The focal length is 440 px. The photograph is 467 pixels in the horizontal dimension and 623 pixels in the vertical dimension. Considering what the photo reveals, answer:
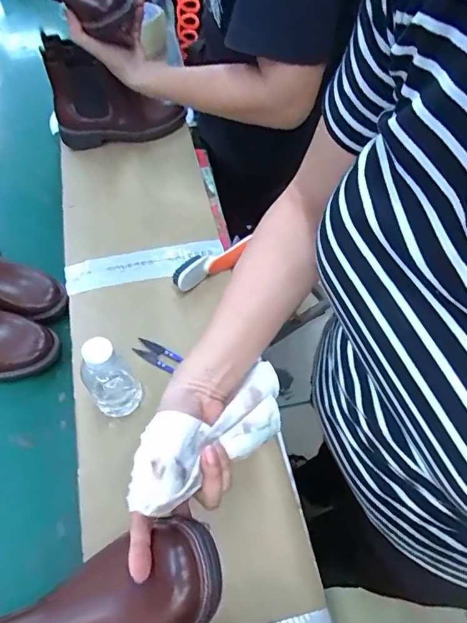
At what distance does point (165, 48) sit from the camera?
1002 mm

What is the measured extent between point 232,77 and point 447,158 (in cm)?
45.9

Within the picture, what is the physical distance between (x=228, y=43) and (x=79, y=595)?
639 millimetres

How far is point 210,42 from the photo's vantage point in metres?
0.715

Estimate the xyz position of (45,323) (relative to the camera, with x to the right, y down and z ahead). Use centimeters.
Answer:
(-27.8, 1.7, 65.3)

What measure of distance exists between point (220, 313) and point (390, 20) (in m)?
0.256

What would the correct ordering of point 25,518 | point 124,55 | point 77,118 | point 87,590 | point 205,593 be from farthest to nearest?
point 77,118, point 124,55, point 25,518, point 87,590, point 205,593

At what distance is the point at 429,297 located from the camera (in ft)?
0.770

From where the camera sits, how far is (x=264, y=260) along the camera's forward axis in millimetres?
408

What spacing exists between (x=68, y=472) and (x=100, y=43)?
1.936 ft

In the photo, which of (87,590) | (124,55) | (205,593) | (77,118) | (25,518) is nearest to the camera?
(205,593)

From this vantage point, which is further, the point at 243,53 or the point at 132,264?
the point at 132,264

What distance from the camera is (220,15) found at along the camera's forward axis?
2.222 feet

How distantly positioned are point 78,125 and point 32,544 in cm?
65.8

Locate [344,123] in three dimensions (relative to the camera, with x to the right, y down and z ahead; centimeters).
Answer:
(8.3, -14.0, 32.9)

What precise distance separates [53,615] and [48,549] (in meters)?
0.212

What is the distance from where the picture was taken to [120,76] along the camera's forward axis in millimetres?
694

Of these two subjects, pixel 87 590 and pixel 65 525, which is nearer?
pixel 87 590

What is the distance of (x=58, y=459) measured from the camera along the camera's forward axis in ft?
1.892

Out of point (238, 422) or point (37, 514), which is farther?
point (37, 514)

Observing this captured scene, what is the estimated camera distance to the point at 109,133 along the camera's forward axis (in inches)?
31.73

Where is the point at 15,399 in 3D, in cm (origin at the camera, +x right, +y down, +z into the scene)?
(-29.8, 12.1, 60.1)

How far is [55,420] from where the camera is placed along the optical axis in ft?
1.932
